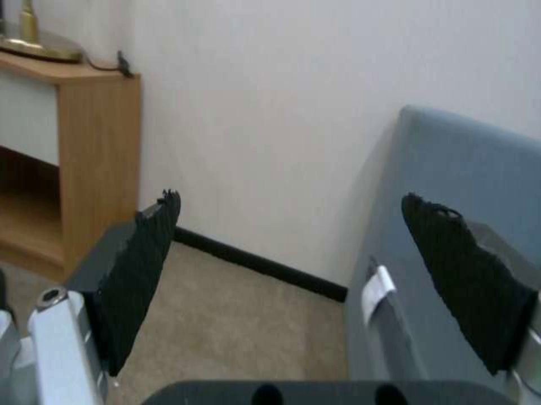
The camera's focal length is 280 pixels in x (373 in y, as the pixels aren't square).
[INFO] 3D distance between point (53,93) and point (190,253): 55.8 cm
[INFO] measured depth of point (204,184): 99.0 cm
[INFO] point (66,238) camera depth: 71.9 cm
[INFO] point (511,291) depth value: 7.6 cm
[INFO] less depth (point (195,57) vs point (190,253)): Point (195,57)
[INFO] depth reading for point (53,93): 61.5 cm
[INFO] depth reading for point (488,41): 76.2 cm
